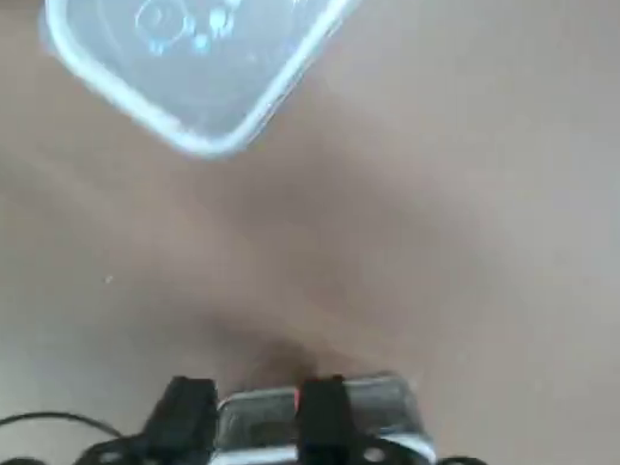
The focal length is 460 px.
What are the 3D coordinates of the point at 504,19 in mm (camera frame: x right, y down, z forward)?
(90, -98, 221)

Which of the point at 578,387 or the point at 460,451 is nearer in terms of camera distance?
the point at 578,387

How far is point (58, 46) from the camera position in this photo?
220 millimetres

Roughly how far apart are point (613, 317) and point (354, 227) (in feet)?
0.56

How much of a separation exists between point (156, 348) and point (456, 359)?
0.633 ft

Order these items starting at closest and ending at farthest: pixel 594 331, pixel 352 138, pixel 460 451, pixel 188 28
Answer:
pixel 188 28 < pixel 352 138 < pixel 594 331 < pixel 460 451

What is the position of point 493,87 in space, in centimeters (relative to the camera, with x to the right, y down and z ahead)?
(9.0, -7.1, 23.3)

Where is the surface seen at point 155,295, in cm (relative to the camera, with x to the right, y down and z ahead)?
(-9.4, 3.9, 27.6)

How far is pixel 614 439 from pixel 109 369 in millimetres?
351

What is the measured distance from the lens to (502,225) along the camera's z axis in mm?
261

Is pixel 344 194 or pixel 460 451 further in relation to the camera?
pixel 460 451

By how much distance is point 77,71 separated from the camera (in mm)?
225

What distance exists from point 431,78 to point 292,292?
0.14 meters

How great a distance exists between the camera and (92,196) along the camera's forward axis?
0.25 m

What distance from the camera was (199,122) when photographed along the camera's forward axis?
23.6 centimetres

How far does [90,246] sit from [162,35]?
0.409 feet

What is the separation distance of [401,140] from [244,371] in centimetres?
17.4

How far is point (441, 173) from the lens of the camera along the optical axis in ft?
0.82

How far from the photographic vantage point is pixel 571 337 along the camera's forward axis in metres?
0.29

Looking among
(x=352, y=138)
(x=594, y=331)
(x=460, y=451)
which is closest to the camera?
(x=352, y=138)

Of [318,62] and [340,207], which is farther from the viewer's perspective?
[340,207]

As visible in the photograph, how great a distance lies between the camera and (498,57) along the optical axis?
0.747 ft

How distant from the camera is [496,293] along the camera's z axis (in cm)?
27.8
